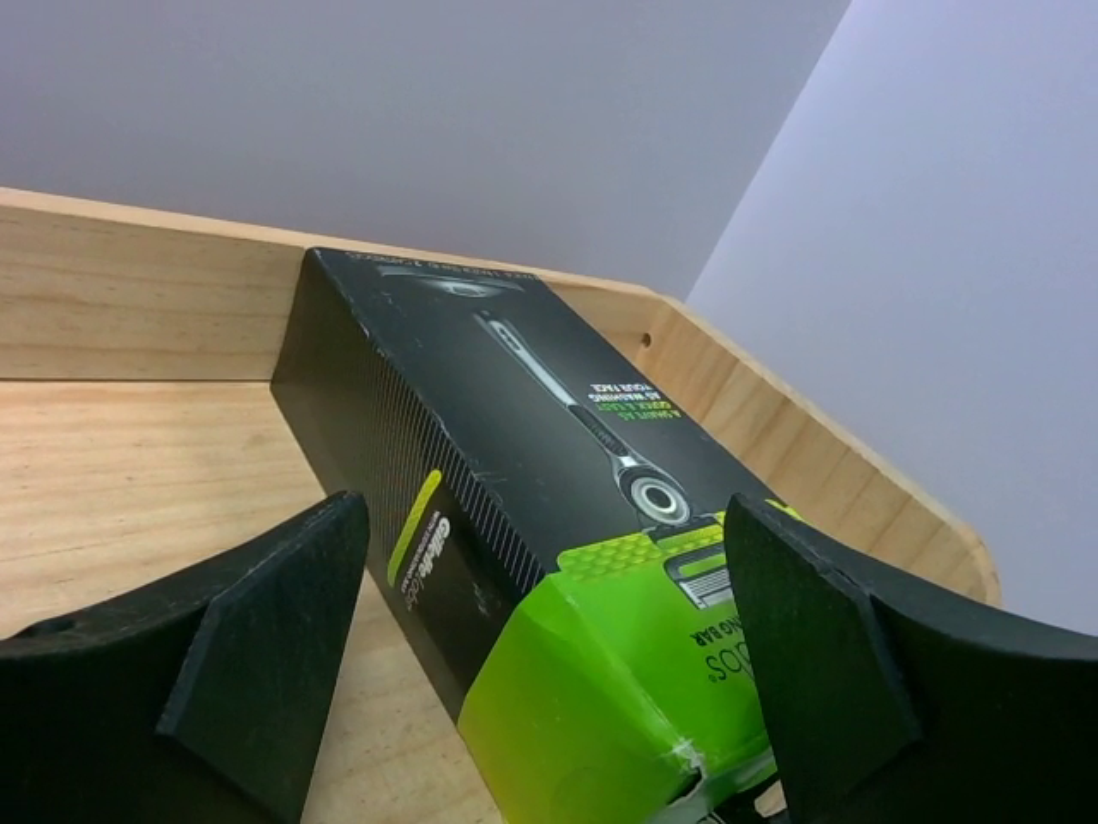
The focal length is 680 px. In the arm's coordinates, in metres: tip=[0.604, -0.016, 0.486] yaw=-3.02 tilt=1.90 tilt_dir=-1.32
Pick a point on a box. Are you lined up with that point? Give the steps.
Box: at (546, 498)
Where the gripper would land, going straight down: (529, 500)
Error right in the picture ≈ 0.004 m
Error up in the picture ≈ 0.002 m
Picture right, in the arm's axes = (cos(yaw), sin(yaw)) = (cos(-3.02), sin(-3.02)) = (-0.993, -0.121)
Picture up, in the arm's axes = (-sin(yaw), cos(yaw)) = (0.121, -0.993)
Move = error right · picture right + error up · picture up = 0.004 · (-0.993, -0.121) + 0.002 · (0.121, -0.993) = (-0.004, -0.002) m
New position = tip + move = (0.604, -0.016) + (-0.004, -0.002) = (0.600, -0.018) m
Distance to move = √((-0.004)² + (-0.002)²) = 0.004 m
Lined up (within 0.02 m)? 0.004 < 0.02, so yes
